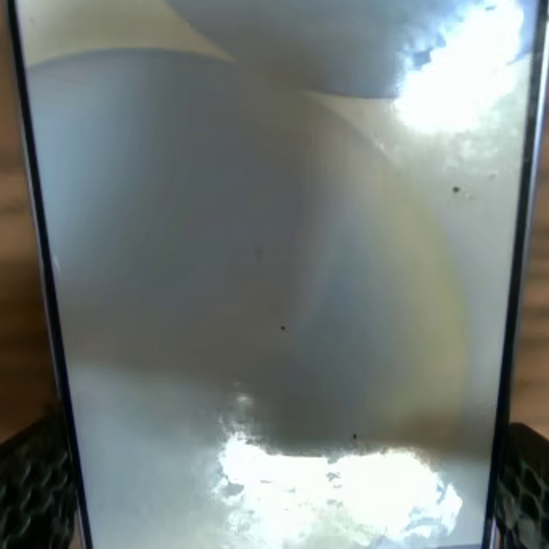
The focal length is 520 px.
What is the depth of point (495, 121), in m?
0.08
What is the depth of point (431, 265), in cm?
8.1
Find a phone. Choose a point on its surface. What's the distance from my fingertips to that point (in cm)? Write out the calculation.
Where the fingertips would meet: at (288, 445), depth ≈ 9.5 cm
Phone: at (283, 117), depth ≈ 7.6 cm
Ahead = object depth - fingertip depth = 7.6 - 9.5 = -1.9 cm
Right of the fingertips ≈ -0.1 cm
Down from the fingertips ≈ -5.5 cm
Straight-line distance = √(ahead² + right² + down²) = √((-1.9)² + (-0.1)² + (-5.5)²) = 5.8 cm
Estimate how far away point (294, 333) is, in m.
0.08
